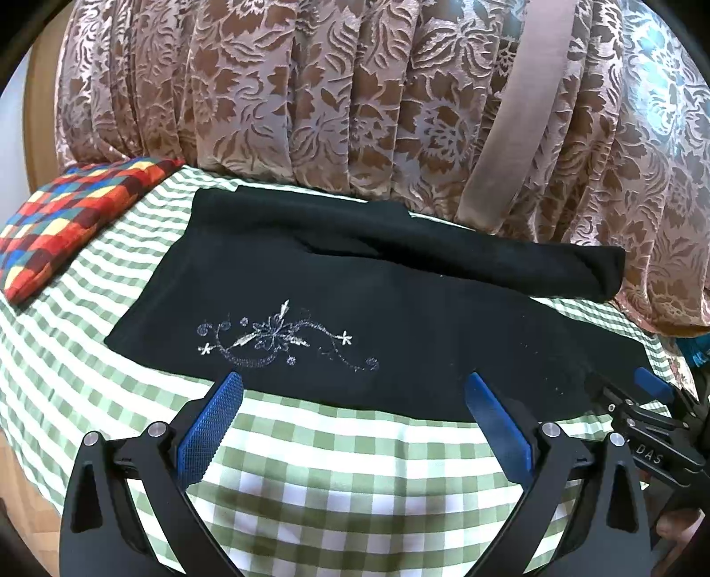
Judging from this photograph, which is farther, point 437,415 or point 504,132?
point 504,132

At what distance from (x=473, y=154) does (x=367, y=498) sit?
1.617 ft

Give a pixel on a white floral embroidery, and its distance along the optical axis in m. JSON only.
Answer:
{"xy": [275, 340], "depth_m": 0.219}

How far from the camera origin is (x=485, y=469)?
0.537 feet

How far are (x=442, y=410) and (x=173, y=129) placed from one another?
0.668 meters

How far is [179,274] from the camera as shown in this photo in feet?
0.831

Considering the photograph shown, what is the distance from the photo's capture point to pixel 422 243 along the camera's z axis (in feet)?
1.106

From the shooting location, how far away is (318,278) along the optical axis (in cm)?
28.4

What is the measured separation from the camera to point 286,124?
0.383 meters

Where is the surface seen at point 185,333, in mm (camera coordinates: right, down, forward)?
(-146, 31, 204)

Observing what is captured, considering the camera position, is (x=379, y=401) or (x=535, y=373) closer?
(x=379, y=401)

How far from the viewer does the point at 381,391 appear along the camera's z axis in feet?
0.672

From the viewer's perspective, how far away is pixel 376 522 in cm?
12.9

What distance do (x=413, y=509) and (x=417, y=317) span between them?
0.181m

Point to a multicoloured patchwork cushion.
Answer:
(67, 213)

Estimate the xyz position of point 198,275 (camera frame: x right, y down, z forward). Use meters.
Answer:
(-0.164, -0.024, 0.256)

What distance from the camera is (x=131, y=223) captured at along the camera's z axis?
31.7 cm

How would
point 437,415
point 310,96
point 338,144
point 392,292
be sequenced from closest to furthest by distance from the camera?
1. point 437,415
2. point 392,292
3. point 310,96
4. point 338,144

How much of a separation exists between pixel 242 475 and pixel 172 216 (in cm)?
38.8
